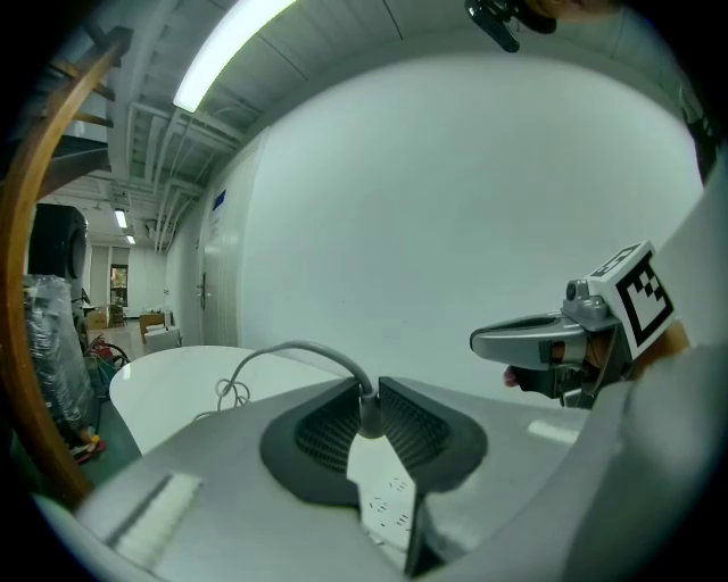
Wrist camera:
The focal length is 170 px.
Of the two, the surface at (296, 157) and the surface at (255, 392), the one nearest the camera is the surface at (255, 392).
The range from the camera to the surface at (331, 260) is 540 mm.
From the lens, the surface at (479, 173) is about 344 mm away.
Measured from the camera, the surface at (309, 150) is 596 mm away.
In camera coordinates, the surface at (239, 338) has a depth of 811 mm.
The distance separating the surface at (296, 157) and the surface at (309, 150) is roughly 85 mm.
